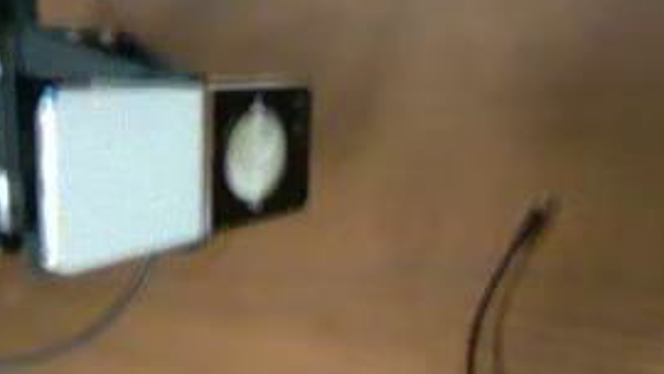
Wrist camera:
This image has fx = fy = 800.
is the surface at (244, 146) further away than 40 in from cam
No
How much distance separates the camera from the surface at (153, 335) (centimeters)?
About 69.2 cm
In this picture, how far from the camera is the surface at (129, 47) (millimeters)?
About 411 mm
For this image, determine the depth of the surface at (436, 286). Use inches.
About 18.6 in
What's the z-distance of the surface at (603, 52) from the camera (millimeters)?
About 446 mm
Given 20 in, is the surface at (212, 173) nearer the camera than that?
Yes
